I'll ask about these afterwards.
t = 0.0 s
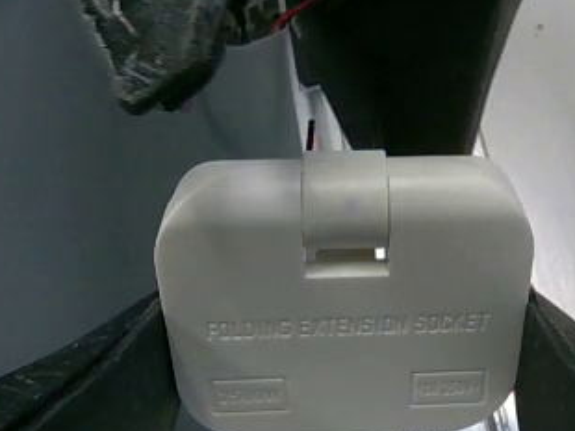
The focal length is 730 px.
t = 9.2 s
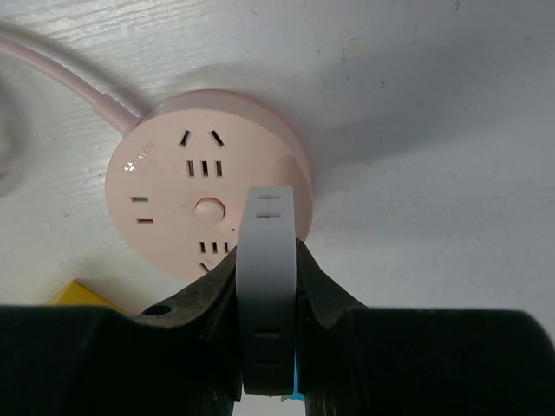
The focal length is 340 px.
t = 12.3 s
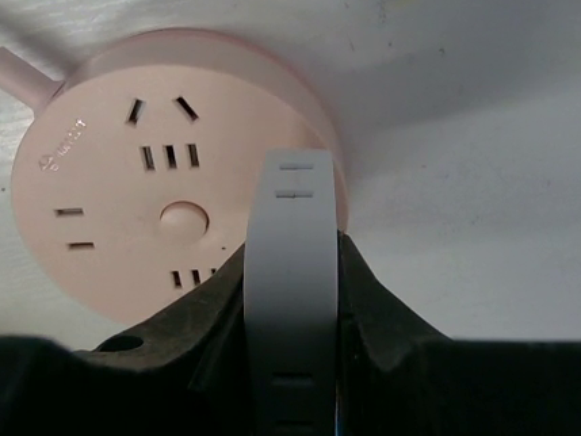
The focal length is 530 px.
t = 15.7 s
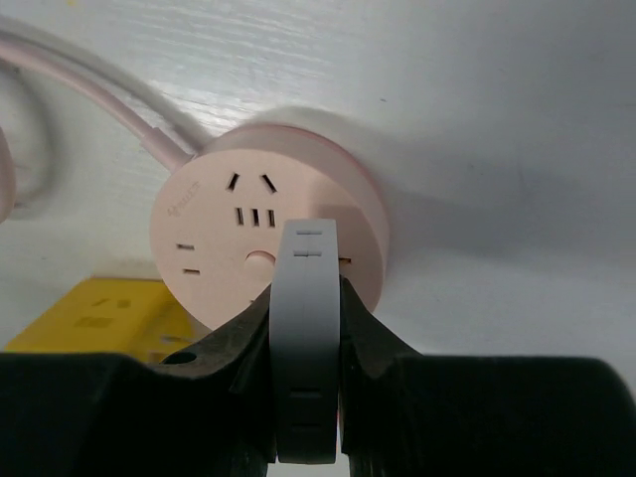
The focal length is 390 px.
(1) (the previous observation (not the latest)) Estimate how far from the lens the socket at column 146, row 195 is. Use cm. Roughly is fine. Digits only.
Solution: 15
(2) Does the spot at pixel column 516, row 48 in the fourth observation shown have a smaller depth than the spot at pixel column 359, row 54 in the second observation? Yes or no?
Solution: yes
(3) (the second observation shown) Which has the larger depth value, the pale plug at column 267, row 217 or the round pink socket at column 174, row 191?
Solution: round pink socket
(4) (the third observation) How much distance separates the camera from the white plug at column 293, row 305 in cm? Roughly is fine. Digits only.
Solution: 9
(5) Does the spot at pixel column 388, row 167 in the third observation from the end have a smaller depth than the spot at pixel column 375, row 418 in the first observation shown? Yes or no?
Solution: no
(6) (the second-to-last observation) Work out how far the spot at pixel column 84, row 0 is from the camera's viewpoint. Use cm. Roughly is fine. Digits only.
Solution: 15
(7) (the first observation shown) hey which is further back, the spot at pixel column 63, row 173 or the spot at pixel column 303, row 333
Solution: spot at pixel column 63, row 173
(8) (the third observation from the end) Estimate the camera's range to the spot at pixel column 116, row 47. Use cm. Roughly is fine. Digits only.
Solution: 15
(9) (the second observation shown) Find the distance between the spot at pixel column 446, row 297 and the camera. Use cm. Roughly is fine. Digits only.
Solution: 24
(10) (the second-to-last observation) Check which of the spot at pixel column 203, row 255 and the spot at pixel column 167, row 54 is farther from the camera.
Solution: spot at pixel column 203, row 255
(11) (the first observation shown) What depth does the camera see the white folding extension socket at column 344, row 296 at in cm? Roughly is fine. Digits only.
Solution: 12
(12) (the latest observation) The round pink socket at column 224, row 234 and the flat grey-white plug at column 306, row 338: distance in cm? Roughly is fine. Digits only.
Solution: 8
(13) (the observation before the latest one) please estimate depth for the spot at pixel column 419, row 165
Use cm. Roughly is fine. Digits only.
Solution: 18
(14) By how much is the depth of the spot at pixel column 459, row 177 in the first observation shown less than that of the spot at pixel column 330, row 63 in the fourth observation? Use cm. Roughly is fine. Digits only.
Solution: 2
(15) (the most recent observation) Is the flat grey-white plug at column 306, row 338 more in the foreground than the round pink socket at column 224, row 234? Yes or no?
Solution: yes
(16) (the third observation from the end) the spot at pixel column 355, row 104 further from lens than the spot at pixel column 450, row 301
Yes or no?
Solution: no
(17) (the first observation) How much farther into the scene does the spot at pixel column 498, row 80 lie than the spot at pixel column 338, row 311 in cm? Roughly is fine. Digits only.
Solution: 26
